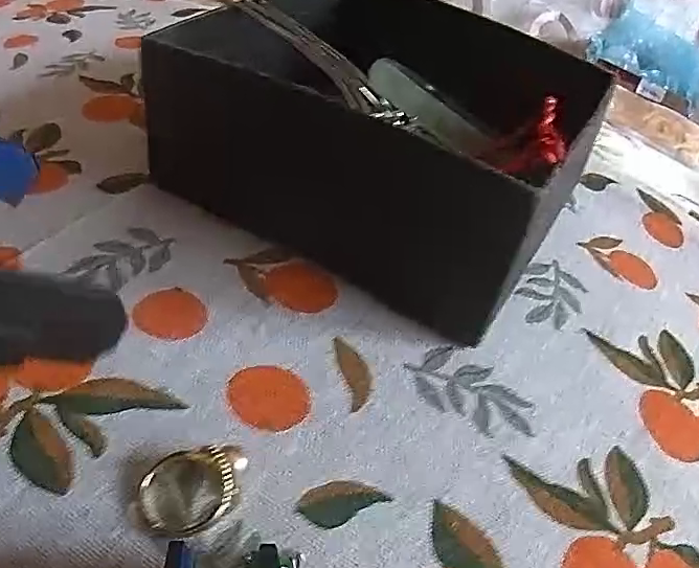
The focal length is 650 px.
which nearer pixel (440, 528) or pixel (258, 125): Pixel (440, 528)
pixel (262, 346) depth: 174 mm
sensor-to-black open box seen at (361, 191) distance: 177 mm
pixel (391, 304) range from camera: 194 mm
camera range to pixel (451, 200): 163 mm
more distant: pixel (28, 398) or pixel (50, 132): Pixel (50, 132)
